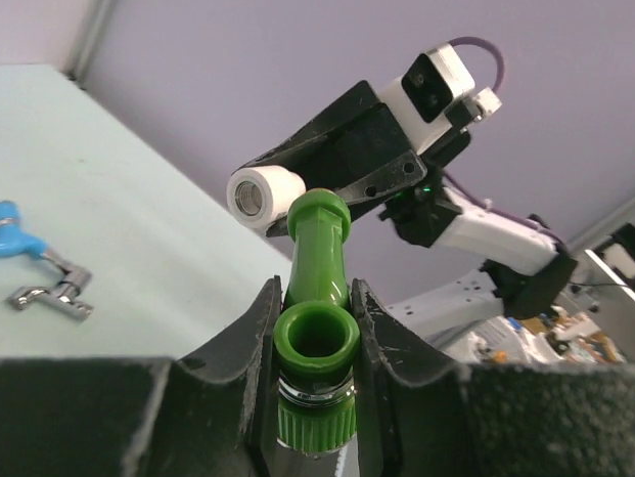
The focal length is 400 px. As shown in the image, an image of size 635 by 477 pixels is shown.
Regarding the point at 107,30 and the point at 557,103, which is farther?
the point at 107,30

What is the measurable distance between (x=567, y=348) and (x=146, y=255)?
1384 mm

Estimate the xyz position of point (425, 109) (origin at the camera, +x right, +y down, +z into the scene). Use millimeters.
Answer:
(79, -94, 290)

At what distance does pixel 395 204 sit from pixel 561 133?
51.3 cm

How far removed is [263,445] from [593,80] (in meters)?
0.831

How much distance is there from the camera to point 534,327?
1417 mm

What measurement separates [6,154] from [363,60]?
2.002ft

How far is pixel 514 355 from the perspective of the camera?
1.140 m

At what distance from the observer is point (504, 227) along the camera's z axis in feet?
1.552

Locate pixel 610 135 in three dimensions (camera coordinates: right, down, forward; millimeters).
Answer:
(530, -186, 705)

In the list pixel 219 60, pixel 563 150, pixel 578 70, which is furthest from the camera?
pixel 219 60

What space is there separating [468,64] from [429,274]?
441 mm

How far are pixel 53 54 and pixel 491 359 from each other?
49.35 inches

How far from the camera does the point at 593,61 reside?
2.185 feet

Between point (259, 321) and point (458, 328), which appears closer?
point (259, 321)

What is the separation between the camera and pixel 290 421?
0.389 ft

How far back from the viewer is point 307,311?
115mm

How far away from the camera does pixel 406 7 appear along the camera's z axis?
0.697 m

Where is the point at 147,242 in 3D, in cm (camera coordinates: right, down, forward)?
(-27.9, 0.6, 66.0)

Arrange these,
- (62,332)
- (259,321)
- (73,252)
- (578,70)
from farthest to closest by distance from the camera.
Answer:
(578,70) → (73,252) → (62,332) → (259,321)

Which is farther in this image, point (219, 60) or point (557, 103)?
point (219, 60)

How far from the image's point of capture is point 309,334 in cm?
11.9

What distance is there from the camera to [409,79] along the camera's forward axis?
0.938 feet
